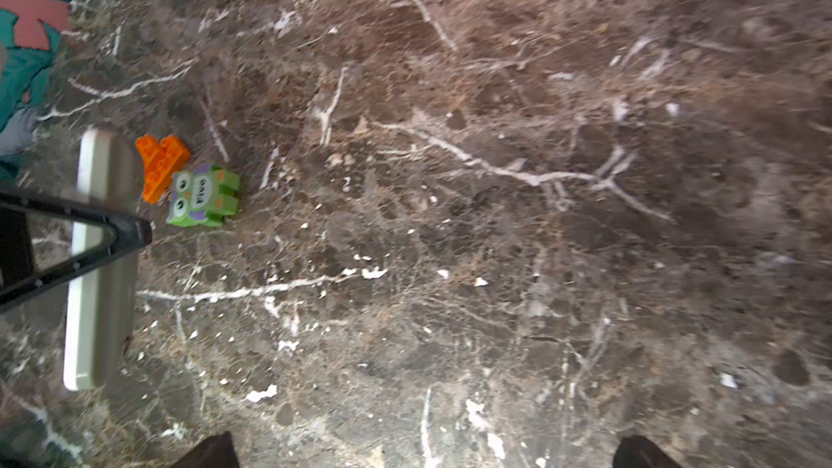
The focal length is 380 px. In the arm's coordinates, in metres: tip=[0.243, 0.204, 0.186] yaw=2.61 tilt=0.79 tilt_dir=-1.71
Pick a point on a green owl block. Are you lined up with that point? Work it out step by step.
Green owl block: at (204, 190)
Going straight down, the gripper lands at: (514, 383)
Error right in the image ≈ -0.270 m
Error up in the image ≈ 0.156 m
Image right, in the arm's axes = (cos(yaw), sin(yaw)) = (cos(2.61), sin(2.61)) = (-0.862, 0.507)
Image up, in the arm's axes = (-sin(yaw), cos(yaw)) = (-0.507, -0.862)
Move = error right × image right + error up × image up = -0.270 × (-0.862, 0.507) + 0.156 × (-0.507, -0.862) = (0.154, -0.271) m
Target = tip + move = (0.243, 0.204) + (0.154, -0.271) = (0.397, -0.067) m
Distance to move = √(0.154² + (-0.271)²) = 0.312 m
Lined up (within 0.02 m)? 0.312 ≥ 0.02, so no
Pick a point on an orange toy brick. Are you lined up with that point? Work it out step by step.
Orange toy brick: at (166, 157)
Going straight down, the gripper lands at: (514, 383)
Error right in the image ≈ -0.339 m
Error up in the image ≈ 0.201 m
Image right, in the arm's axes = (cos(yaw), sin(yaw)) = (cos(2.61), sin(2.61)) = (-0.862, 0.507)
Image up, in the arm's axes = (-sin(yaw), cos(yaw)) = (-0.507, -0.862)
Move = error right × image right + error up × image up = -0.339 × (-0.862, 0.507) + 0.201 × (-0.507, -0.862) = (0.190, -0.345) m
Target = tip + move = (0.243, 0.204) + (0.190, -0.345) = (0.433, -0.141) m
Distance to move = √(0.190² + (-0.345)²) = 0.394 m
Lined up (within 0.02 m)? 0.394 ≥ 0.02, so no
